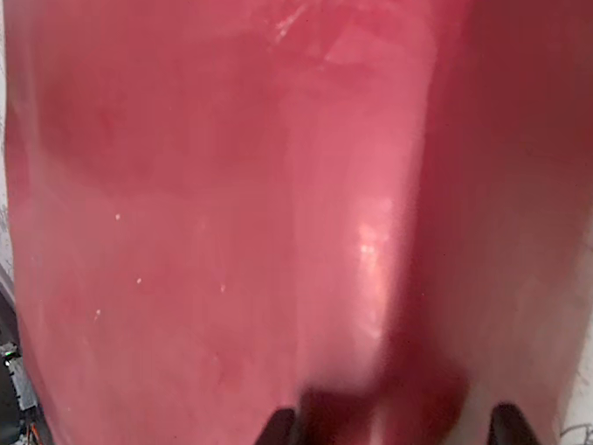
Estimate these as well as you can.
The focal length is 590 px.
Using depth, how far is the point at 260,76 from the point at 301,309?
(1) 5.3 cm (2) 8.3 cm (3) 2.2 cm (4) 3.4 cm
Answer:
4
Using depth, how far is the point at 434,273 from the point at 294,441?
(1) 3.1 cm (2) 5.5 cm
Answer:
1
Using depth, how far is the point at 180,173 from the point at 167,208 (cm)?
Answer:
1.0 cm.
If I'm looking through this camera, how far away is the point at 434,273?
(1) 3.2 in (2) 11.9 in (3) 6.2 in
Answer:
1
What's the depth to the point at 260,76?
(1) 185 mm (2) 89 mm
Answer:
2
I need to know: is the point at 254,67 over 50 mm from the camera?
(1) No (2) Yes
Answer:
2
